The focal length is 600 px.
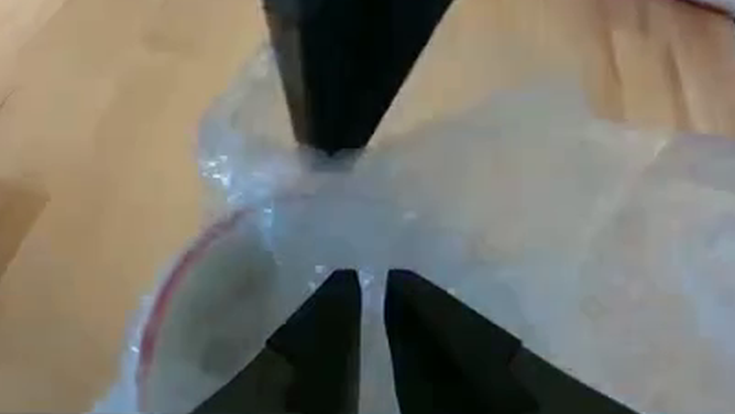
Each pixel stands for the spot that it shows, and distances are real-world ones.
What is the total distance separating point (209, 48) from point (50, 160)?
10.7 centimetres

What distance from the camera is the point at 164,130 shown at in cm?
27.6

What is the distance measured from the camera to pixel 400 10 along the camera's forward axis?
128 millimetres

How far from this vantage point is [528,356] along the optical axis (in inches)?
2.91

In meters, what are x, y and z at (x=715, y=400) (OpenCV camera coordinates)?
(0.140, 0.078, 0.252)

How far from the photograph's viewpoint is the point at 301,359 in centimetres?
7.0

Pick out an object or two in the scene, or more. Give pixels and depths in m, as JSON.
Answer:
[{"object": "bubble wrap", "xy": [609, 242], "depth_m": 0.288}]

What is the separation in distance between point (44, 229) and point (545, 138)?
253 millimetres

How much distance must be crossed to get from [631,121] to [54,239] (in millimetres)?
330

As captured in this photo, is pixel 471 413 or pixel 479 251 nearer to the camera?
pixel 471 413

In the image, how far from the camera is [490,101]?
0.346 meters

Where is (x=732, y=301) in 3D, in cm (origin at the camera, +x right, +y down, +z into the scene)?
(16.0, 4.1, 27.4)

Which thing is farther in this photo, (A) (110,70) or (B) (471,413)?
(A) (110,70)

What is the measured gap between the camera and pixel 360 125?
147 millimetres

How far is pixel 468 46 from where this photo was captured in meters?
0.378

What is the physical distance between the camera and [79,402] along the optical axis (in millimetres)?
201

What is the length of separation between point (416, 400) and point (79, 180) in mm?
214

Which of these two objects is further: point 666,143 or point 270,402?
point 666,143
